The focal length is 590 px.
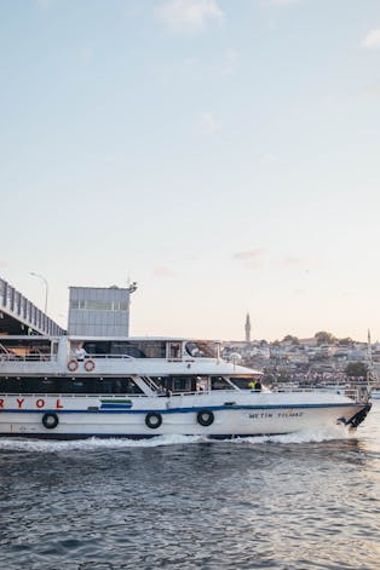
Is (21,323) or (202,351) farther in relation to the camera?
(21,323)

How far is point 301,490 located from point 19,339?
1760 cm

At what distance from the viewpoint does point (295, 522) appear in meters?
15.2

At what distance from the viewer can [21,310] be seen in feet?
134

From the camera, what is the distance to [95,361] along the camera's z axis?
31.2 metres

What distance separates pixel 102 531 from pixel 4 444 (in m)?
17.0

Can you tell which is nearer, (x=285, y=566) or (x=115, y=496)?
(x=285, y=566)

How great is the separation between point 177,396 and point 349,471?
34.2 feet

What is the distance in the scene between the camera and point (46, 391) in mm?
31395

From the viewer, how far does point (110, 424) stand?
30.7m

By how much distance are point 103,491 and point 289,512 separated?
19.7ft

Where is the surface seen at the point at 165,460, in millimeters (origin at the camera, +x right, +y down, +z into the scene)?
(-1024, 7260, 24820)

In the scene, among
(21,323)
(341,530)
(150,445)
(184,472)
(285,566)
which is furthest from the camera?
(21,323)

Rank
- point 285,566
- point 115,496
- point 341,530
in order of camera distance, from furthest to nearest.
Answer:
1. point 115,496
2. point 341,530
3. point 285,566

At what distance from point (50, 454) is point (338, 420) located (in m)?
14.8

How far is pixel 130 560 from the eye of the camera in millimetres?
12227

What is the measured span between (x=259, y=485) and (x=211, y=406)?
10.8 meters

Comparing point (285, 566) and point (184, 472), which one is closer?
point (285, 566)

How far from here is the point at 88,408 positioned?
30.8 m

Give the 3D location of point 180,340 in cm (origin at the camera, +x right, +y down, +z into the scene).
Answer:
(-48, 297, 3149)

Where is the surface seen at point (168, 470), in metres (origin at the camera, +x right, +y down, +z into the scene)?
(-0.79, 6.97, 22.59)

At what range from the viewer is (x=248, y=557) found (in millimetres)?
12428

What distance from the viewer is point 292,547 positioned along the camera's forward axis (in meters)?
13.1
